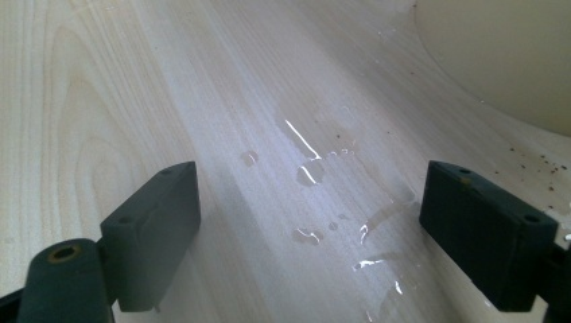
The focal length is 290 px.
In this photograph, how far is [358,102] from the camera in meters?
0.129

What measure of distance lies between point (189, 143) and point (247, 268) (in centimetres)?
5.6

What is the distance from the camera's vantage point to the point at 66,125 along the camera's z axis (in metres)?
0.125

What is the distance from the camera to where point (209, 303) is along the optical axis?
0.091 m

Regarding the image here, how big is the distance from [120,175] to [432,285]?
0.385 feet

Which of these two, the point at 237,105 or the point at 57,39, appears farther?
the point at 57,39

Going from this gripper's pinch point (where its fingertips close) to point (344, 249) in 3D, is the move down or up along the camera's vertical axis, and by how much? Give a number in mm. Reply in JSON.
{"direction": "down", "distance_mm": 23}

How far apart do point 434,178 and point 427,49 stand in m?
0.091

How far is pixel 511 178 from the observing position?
11.1 centimetres

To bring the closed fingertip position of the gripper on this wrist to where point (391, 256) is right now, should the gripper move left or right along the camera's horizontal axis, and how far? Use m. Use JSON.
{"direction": "right", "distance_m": 0.027}

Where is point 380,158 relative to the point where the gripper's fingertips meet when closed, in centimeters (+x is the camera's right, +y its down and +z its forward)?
(2.9, -0.8, 0.3)

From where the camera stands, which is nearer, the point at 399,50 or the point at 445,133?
the point at 445,133

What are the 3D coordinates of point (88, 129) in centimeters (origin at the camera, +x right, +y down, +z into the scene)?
(-8.4, -1.3, 12.3)

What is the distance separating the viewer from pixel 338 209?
4.14 inches

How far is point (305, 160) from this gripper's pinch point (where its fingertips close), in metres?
0.007

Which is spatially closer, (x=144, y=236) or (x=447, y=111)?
(x=144, y=236)

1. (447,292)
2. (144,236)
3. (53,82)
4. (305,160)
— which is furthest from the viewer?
(53,82)

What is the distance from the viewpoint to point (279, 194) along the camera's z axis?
0.108 meters

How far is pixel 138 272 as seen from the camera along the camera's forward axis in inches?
2.37

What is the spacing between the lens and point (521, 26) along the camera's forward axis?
0.105 metres

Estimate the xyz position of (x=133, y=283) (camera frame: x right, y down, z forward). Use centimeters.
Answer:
(-3.2, 2.6, 6.1)

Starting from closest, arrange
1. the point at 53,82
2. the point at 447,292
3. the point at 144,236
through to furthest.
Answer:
the point at 144,236
the point at 447,292
the point at 53,82

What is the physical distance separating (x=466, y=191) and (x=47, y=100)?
0.550 ft

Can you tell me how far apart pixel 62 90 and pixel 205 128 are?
73mm

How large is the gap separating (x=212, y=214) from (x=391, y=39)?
0.123m

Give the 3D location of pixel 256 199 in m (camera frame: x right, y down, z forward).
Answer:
(-0.010, 0.014, 0.107)

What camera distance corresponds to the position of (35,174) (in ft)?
0.372
